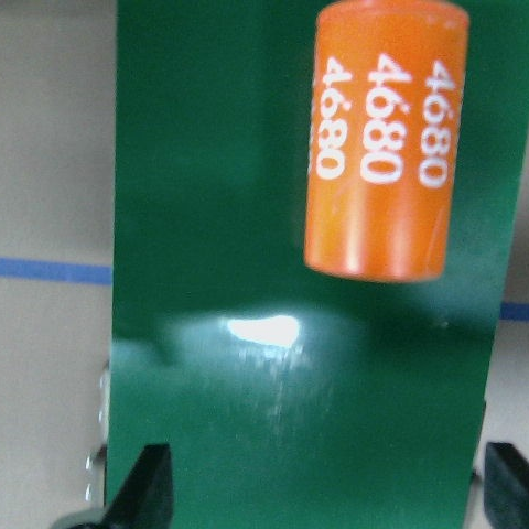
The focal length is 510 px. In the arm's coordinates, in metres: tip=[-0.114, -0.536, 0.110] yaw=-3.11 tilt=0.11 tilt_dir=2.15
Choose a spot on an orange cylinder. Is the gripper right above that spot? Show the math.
Orange cylinder: at (389, 55)
Spot straight below the gripper: (315, 390)
Offset right in the picture ≈ 0.016 m
Offset up in the picture ≈ 0.118 m
Picture right, in the arm's axes = (cos(yaw), sin(yaw)) = (cos(-3.11), sin(-3.11)) = (-1.000, -0.032)
Picture up, in the arm's axes = (-sin(yaw), cos(yaw)) = (0.032, -1.000)
Move = offset right × picture right + offset up × picture up = 0.016 × (-1.000, -0.032) + 0.118 × (0.032, -1.000) = (-0.012, -0.119) m
Goal = tip + move = (-0.114, -0.536) + (-0.012, -0.119) = (-0.126, -0.655) m
Distance to move = √((-0.012)² + (-0.119)²) = 0.120 m
Lined up (within 0.02 m)? 0.120 ≥ 0.02, so no
